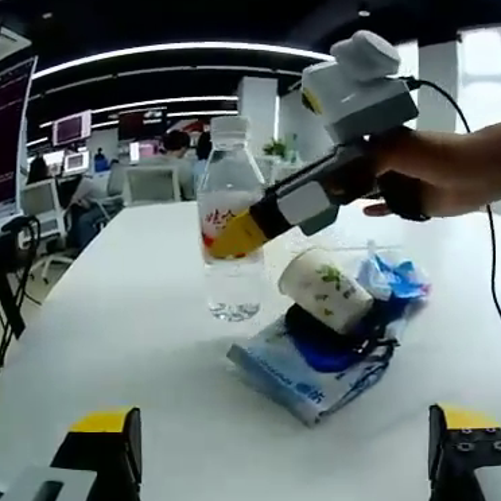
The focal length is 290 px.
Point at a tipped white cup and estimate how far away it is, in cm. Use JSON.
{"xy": [321, 287], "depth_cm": 27.7}
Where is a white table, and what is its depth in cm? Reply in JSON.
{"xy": [261, 497], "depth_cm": 15.3}
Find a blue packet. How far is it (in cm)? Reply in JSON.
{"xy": [305, 373], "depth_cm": 25.4}
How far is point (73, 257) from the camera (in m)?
2.210
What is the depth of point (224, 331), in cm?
31.7
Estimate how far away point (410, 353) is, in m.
0.290
